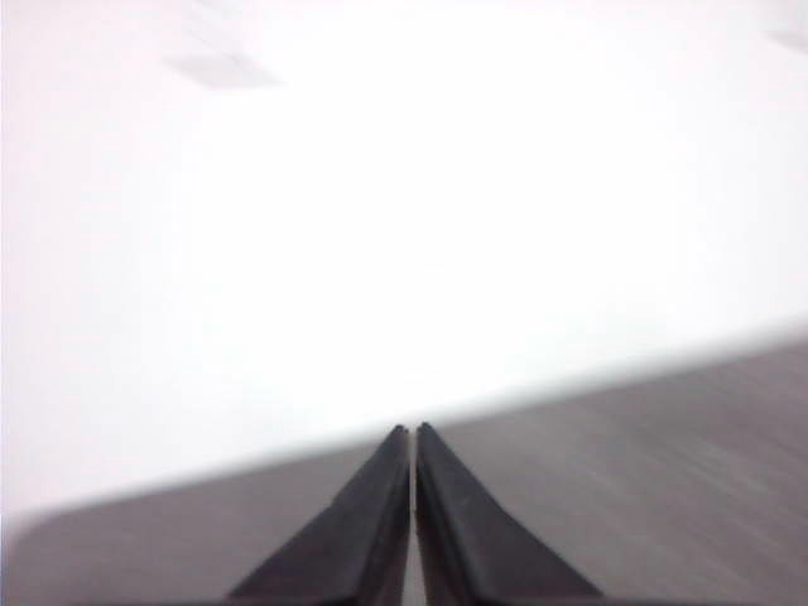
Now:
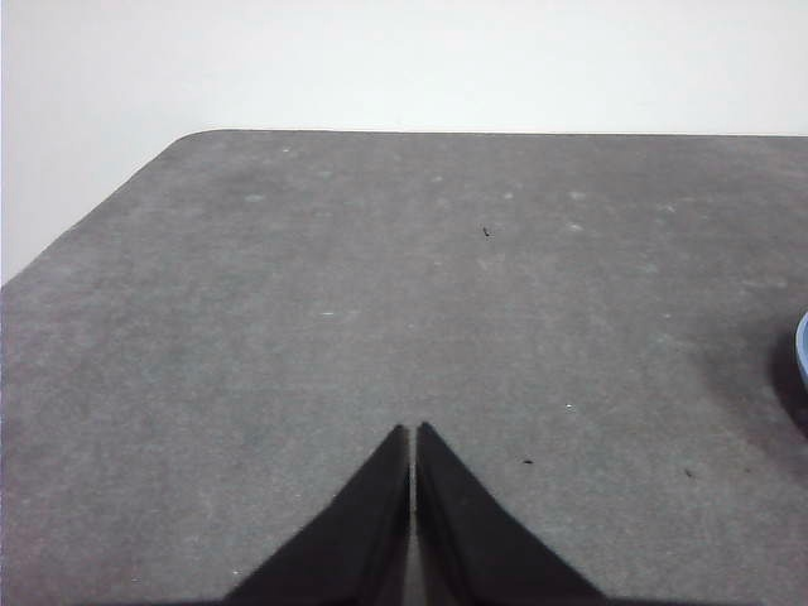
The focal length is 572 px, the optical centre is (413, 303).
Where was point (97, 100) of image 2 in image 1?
out of view
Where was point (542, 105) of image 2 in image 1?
[340, 419]
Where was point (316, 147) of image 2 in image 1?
[132, 517]
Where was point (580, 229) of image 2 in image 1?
hidden
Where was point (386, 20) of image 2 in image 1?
[187, 388]
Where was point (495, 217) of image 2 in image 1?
hidden
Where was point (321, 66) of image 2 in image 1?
[128, 436]
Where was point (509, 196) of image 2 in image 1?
hidden
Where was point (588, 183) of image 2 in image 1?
hidden
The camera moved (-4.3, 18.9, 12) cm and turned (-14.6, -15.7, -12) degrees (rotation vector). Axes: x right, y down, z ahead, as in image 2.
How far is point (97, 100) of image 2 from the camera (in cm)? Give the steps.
Same point in image 1: out of view, so can't triangulate
Depth by eye ≈ 68.0 cm
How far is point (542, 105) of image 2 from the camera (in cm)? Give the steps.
Same point in image 1: (340, 419)
Lens distortion: small
Corrected for the turn = (340, 419) rotated by (14.6, 15.7, 12) degrees = (490, 271)
Shift in y = 271 - 105 = 166 px
Pixels from centre = 271 - 303 = -32 px
Depth = (focal length * move down - pixels from centre * move ahead) / shift = (572 * 18.9 - (-32) * 12) / 166 = (10810.8 - (-384)) / 166 = 11194.8 / 166 = 67.4 cm
